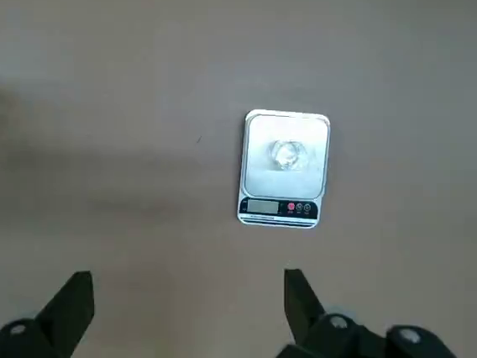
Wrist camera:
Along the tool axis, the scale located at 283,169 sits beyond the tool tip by 0.401 m.
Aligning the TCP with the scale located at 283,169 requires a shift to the right.
